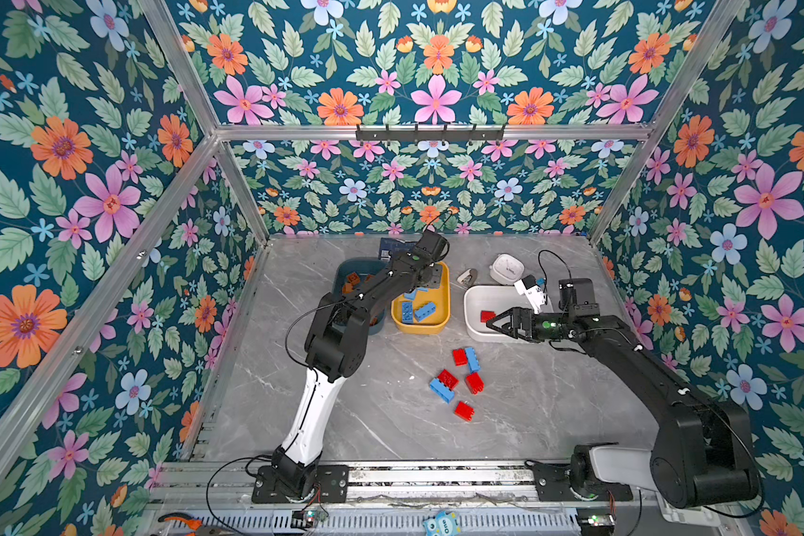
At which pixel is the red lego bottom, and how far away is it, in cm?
(462, 410), 85.3 cm
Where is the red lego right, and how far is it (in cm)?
(472, 380), 88.1 cm
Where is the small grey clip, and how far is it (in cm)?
(467, 277), 108.7 cm
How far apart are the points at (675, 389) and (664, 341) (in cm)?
57.5
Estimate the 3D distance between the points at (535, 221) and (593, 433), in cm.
68.3
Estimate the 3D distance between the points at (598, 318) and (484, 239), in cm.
61.8
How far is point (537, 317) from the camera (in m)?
0.747
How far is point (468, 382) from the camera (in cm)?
87.5
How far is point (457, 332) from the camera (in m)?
0.985
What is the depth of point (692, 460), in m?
0.414
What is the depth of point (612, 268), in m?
1.174
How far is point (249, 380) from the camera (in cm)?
90.6
